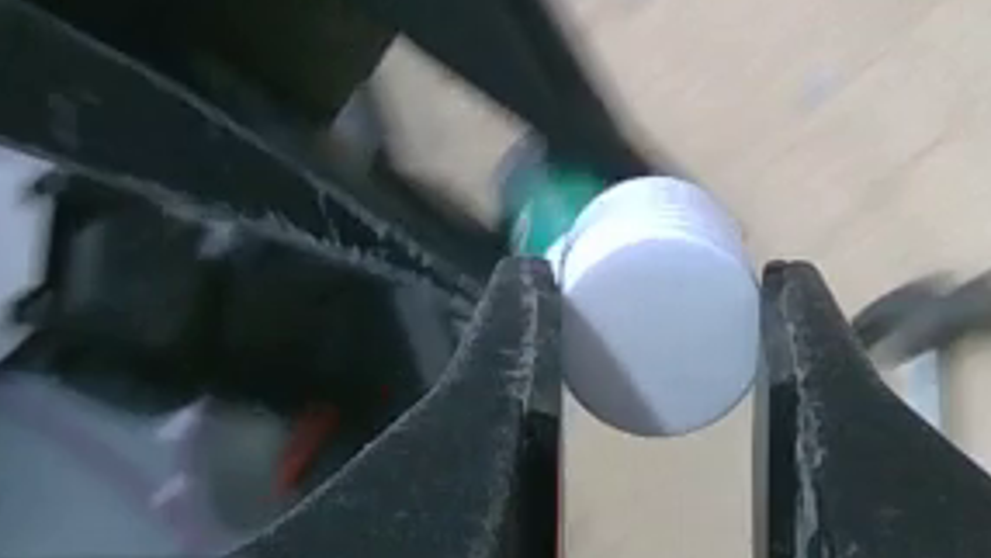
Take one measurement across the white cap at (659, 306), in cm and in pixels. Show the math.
True span: about 1.8 cm
Edge pixels: (565, 317), (758, 295)
Span in the image = sqrt((758 - 565)^2 + (317 - 295)^2) = 194 px
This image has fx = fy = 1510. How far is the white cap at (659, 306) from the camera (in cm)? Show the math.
Distance from the camera = focal length * true span / span in the image = 1510 * 1.8 / 194 = 14.0 cm
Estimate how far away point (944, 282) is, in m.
0.454
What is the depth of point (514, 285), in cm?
14.4
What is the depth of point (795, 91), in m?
0.522
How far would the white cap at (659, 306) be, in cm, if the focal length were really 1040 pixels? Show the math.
Distance from the camera = focal length * true span / span in the image = 1040 * 1.8 / 194 = 9.6 cm
